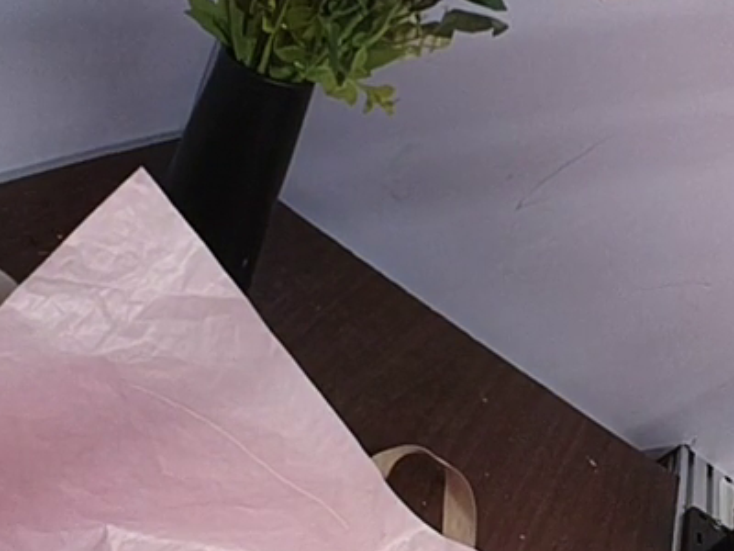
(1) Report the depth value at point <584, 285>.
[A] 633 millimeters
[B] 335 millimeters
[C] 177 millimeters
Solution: A
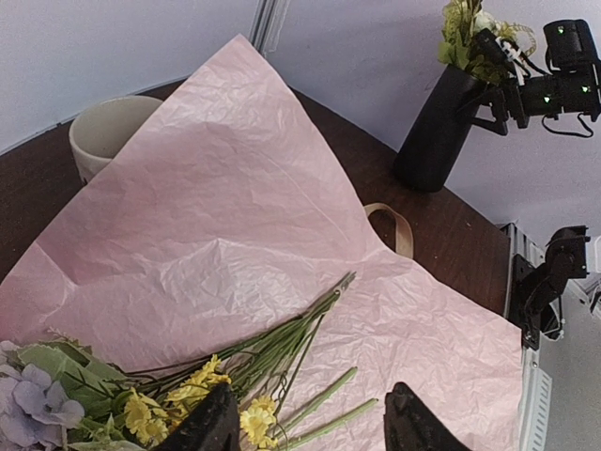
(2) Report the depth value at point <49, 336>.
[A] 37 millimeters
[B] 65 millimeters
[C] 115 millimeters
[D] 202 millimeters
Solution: D
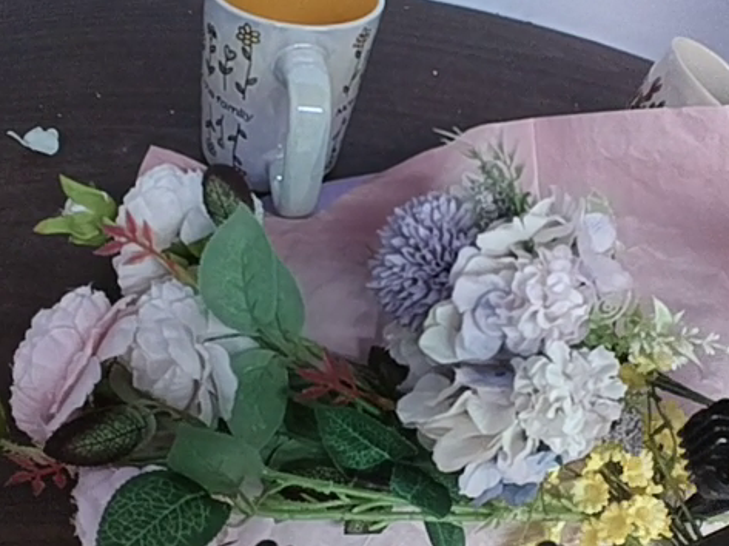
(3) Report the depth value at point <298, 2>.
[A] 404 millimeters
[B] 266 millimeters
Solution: B
